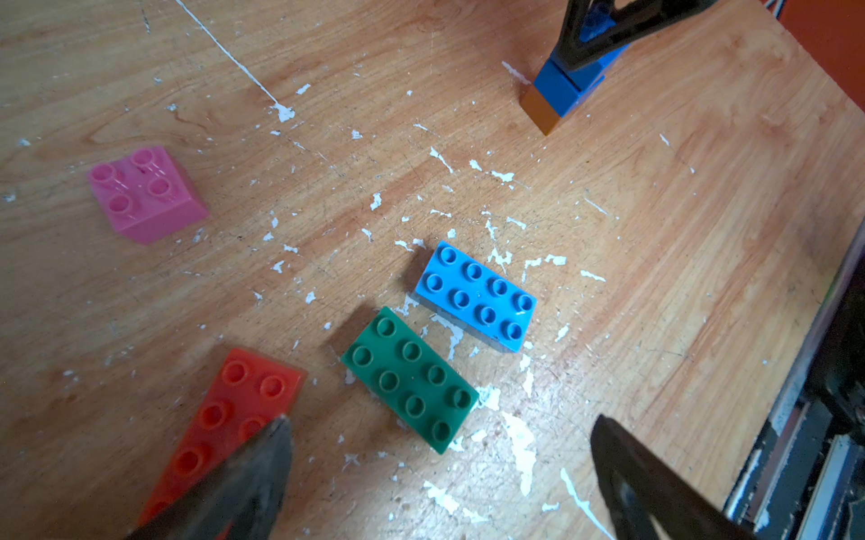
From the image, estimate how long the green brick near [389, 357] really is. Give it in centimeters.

6.2

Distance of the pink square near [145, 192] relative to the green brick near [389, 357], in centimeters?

13.4

